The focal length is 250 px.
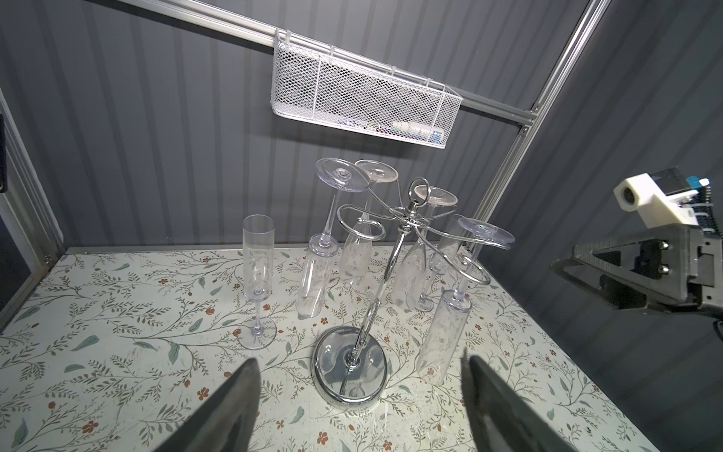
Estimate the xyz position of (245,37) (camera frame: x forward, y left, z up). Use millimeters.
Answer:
(458, 210, 320)

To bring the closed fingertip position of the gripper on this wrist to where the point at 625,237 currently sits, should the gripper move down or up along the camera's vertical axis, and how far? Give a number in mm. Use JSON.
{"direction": "up", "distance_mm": 41}

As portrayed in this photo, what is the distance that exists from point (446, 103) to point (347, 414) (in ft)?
1.94

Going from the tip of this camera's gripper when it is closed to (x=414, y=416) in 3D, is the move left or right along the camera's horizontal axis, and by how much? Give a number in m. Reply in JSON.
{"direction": "right", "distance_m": 0.094}

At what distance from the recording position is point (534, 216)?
80.9 centimetres

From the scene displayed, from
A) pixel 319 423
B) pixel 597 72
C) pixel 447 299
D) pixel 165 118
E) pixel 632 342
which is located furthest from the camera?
pixel 597 72

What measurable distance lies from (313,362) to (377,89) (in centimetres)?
49.1

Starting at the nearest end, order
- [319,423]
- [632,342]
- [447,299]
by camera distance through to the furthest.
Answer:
[447,299] → [319,423] → [632,342]

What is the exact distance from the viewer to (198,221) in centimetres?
63.5

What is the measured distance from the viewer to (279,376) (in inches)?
17.54

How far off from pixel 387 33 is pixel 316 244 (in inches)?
18.32

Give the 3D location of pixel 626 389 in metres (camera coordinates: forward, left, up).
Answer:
(0.608, -0.638, -0.367)

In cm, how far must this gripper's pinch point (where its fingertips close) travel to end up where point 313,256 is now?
28.7

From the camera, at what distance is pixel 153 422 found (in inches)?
14.03

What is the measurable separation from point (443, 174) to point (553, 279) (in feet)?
1.44

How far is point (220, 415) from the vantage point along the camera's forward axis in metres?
0.07

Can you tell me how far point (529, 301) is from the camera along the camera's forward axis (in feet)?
2.70

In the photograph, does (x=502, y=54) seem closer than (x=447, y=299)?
No

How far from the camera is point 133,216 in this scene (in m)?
0.58

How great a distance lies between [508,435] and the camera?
0.07 meters

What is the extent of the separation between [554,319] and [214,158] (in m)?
1.01

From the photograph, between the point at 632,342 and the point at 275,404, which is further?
the point at 632,342

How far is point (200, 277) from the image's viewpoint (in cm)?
56.4

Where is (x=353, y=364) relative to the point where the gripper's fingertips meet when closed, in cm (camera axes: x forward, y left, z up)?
(37.4, 1.5, -18.8)

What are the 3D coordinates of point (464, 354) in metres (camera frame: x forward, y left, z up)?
(0.577, -0.235, -0.273)

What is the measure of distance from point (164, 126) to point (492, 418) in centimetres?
65.6

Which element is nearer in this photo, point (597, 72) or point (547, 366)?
point (547, 366)
